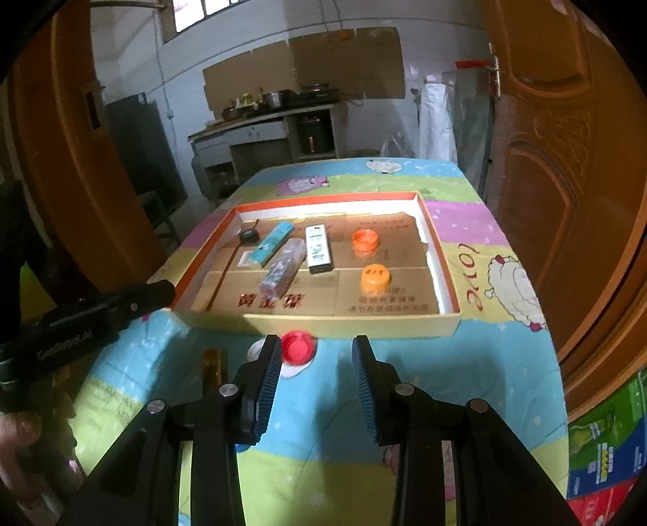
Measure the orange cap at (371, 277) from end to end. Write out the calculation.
Physical span ≈ 3.0 cm
Edges: (361, 277), (390, 278)
Span in pixels = √((390 − 361)² + (278 − 277)²) = 29 px
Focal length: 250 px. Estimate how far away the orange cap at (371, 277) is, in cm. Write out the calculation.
Distance from the camera = focal length × physical span / span in pixels = 250 × 3.0 / 29 = 25.9 cm
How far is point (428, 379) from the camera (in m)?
0.17
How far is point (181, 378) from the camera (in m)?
0.21
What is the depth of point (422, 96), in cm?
101.8
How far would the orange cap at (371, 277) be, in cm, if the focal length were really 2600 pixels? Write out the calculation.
Distance from the camera = focal length × physical span / span in pixels = 2600 × 3.0 / 29 = 269.0 cm
